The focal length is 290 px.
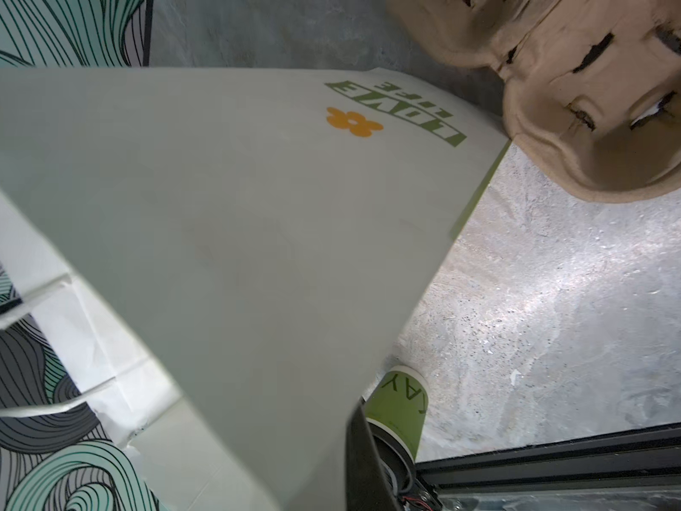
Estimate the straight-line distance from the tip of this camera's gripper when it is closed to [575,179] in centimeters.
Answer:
18.0

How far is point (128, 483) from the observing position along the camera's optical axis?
60.1 centimetres

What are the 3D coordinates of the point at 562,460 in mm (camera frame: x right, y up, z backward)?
(252, -217, -326)

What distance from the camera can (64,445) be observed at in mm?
583

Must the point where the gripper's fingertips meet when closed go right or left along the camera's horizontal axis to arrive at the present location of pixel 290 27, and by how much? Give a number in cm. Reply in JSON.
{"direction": "left", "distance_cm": 5.0}

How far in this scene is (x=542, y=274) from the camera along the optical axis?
25.9cm

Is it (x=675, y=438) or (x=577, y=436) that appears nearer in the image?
(x=675, y=438)

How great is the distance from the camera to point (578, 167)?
0.544ft

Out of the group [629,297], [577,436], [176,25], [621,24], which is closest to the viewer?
[621,24]

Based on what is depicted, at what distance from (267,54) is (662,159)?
1.122ft

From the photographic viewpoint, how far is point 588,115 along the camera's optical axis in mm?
180

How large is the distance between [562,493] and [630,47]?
428mm

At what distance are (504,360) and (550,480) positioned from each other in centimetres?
17.1

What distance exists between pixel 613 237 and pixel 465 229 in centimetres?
10.8

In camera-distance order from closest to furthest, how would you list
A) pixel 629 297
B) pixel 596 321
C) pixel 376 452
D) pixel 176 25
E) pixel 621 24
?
1. pixel 376 452
2. pixel 621 24
3. pixel 629 297
4. pixel 596 321
5. pixel 176 25

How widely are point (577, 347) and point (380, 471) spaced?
0.968ft

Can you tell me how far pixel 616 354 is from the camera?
254mm

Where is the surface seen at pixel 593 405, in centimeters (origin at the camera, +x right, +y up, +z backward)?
(25.0, -13.8, -28.3)

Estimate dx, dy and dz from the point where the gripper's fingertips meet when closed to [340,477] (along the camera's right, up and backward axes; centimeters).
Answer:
(0.0, 0.8, 3.8)

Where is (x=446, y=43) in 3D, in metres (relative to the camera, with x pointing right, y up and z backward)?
(0.065, 0.123, -0.175)

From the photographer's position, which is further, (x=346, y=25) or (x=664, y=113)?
(x=346, y=25)

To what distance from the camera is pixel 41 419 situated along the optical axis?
0.584m

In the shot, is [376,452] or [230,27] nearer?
[376,452]

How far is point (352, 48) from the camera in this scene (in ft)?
0.873

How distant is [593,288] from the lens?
0.795ft

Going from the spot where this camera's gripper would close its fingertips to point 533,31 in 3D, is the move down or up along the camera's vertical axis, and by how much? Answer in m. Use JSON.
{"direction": "up", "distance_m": 0.163}

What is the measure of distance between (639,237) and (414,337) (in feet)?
0.755
